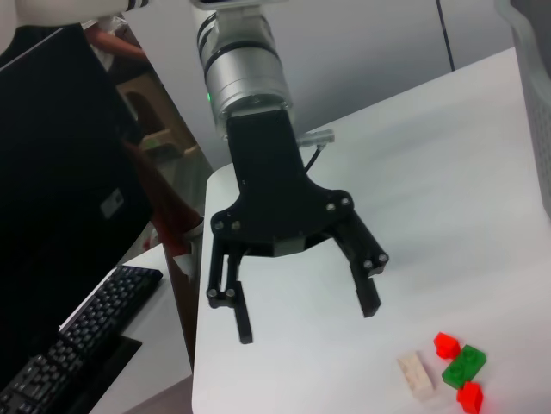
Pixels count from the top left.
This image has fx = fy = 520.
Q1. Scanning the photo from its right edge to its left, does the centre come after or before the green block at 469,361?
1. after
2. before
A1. 1

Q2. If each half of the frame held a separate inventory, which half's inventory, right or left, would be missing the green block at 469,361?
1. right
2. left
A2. 2

